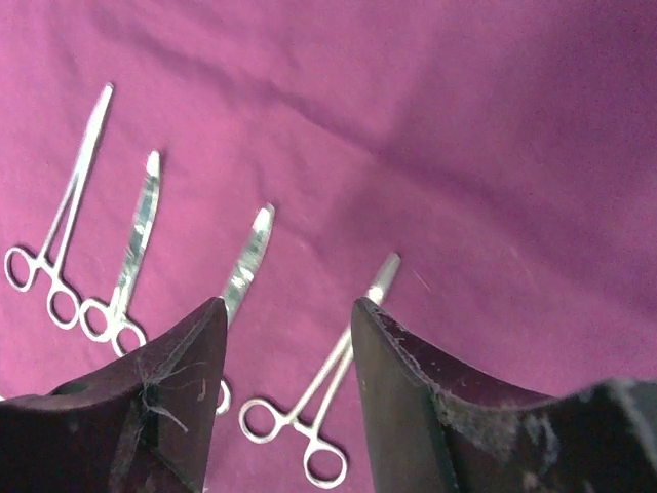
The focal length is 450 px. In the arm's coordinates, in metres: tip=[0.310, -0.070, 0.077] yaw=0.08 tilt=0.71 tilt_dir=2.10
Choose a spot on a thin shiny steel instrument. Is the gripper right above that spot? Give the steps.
Thin shiny steel instrument: at (339, 358)
Spot straight below the gripper: (343, 254)
Gap right in the image ~ 0.000 m
Gap up in the image ~ -0.055 m
Image right, in the arm's axes = (cos(yaw), sin(yaw)) = (cos(0.08), sin(0.08)) = (0.997, 0.080)
Image up, in the arm's axes = (-sin(yaw), cos(yaw)) = (-0.080, 0.997)
Move = gap right * image right + gap up * image up = 0.000 * (0.997, 0.080) + (-0.055) * (-0.080, 0.997) = (0.004, -0.055) m
Goal = tip + move = (0.310, -0.070) + (0.004, -0.055) = (0.314, -0.125) m
Distance to move = sqrt(0.004**2 + (-0.055)**2) = 0.055 m
Lined up (within 0.02 m)? 0.055 >= 0.02, so no
